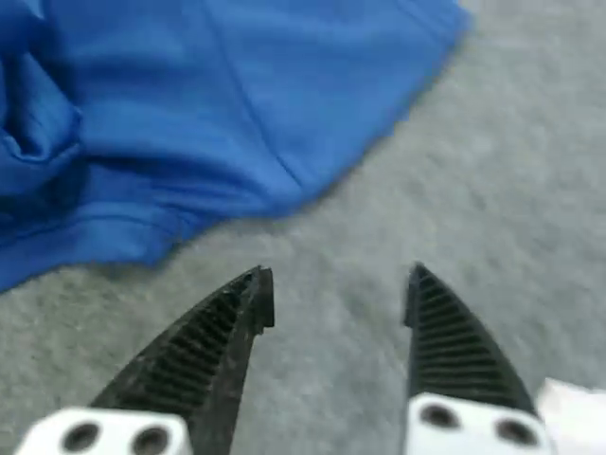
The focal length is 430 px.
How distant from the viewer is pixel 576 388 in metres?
0.204

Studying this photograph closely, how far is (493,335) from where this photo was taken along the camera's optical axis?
7.89 inches

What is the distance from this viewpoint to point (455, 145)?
0.644ft

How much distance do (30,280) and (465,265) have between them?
0.188 meters

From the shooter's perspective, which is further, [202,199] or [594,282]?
[594,282]

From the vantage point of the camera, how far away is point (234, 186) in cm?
18.5

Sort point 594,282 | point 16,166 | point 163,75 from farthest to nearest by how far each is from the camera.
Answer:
point 594,282, point 163,75, point 16,166

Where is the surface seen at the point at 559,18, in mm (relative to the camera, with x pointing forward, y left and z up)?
(201, -123, 95)

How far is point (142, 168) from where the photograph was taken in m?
0.182

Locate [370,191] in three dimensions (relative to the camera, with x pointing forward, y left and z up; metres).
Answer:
(0.192, -0.033, 0.013)

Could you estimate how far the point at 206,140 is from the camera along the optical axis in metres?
0.184

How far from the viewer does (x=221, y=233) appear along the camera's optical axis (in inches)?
7.28

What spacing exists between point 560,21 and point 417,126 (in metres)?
0.086

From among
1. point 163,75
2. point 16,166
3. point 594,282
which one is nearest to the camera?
point 16,166

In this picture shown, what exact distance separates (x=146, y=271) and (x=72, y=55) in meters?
0.093

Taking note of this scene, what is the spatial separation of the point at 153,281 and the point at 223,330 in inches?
3.51

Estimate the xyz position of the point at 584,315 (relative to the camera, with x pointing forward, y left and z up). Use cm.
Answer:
(20.6, -13.7, -4.5)

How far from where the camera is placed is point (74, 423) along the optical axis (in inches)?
2.87

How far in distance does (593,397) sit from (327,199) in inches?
6.26

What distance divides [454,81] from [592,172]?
0.080 meters

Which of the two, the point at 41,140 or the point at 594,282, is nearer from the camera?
the point at 41,140

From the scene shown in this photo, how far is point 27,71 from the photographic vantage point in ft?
0.561
